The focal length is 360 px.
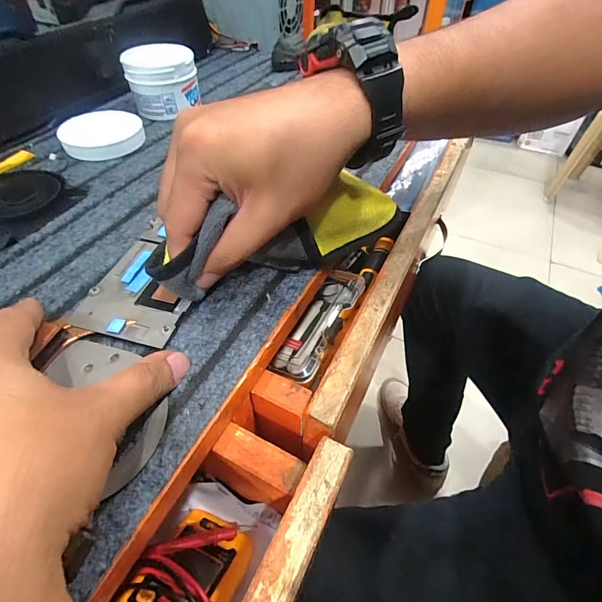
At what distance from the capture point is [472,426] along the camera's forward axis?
928 millimetres

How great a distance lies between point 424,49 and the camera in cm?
19.5

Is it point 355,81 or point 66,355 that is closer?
point 355,81

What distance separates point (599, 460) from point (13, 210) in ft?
1.533

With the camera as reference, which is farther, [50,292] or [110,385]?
[50,292]

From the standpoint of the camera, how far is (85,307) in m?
0.223

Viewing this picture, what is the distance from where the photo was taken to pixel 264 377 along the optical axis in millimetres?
225

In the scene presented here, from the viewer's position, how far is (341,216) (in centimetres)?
24.9

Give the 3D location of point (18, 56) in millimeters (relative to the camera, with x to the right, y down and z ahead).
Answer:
(-269, -232, 341)

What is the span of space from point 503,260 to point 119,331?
1.575 meters

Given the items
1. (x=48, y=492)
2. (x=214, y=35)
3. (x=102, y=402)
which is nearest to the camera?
(x=48, y=492)

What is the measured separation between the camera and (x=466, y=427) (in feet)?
3.056

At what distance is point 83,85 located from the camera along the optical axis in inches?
15.52

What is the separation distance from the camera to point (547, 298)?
51.0cm

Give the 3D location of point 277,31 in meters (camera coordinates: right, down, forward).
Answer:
(-0.036, -0.416, 0.554)

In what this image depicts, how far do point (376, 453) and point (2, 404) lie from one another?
92.4cm

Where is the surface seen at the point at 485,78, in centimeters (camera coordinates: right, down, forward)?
(10.8, -13.1, 21.1)

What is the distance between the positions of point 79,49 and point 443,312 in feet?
1.910

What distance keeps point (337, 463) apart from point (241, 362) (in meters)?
0.075

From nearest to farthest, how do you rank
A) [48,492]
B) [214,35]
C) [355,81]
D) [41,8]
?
[48,492], [355,81], [214,35], [41,8]

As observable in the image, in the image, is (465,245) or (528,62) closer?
(528,62)

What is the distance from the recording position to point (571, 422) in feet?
0.897

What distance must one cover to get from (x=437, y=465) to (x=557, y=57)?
0.785 metres
